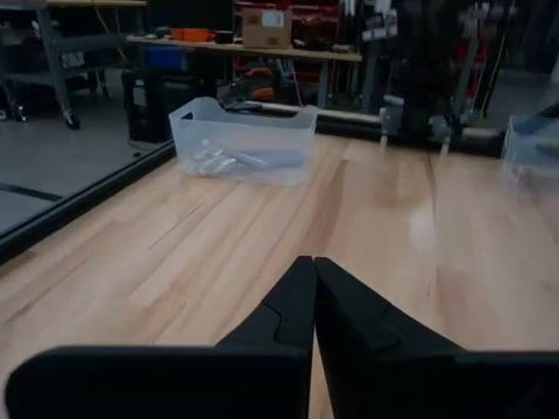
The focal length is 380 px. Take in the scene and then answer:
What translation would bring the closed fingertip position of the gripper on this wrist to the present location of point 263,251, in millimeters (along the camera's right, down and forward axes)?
(-27, 23, 274)

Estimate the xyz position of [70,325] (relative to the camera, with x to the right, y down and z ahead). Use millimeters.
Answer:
(-160, 89, 287)

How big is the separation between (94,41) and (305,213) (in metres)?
3.892

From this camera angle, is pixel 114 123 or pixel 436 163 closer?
pixel 436 163

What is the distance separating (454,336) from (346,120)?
0.561 metres

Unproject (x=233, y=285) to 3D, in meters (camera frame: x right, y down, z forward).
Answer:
(-0.041, 0.068, 0.336)

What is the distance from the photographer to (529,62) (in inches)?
187.33

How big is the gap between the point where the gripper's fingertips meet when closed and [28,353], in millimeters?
256

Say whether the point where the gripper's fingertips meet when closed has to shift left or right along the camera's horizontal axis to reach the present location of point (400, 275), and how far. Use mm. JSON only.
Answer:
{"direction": "right", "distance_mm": 104}

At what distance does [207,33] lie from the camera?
2.958 metres

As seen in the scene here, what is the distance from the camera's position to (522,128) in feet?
2.012

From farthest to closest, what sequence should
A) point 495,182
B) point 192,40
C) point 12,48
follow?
point 12,48
point 192,40
point 495,182

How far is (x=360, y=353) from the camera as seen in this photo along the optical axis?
0.064m

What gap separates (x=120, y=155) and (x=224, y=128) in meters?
2.688

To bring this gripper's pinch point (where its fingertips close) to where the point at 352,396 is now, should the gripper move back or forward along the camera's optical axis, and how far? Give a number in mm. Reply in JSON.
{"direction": "back", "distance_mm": 40}

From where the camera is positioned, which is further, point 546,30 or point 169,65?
point 546,30

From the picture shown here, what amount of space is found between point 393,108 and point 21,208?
219.6 cm

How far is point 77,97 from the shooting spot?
165.87 inches

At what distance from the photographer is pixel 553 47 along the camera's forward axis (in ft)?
15.019

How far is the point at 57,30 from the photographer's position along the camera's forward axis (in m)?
3.547

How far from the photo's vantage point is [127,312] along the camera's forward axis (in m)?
0.300

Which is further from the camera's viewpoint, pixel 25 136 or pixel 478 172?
pixel 25 136

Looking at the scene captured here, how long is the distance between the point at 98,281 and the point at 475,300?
335 mm

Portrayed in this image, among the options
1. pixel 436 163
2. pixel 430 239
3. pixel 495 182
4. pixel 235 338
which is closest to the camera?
pixel 235 338

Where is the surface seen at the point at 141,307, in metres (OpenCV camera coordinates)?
(-0.112, 0.080, 0.306)

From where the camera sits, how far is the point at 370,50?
0.533m
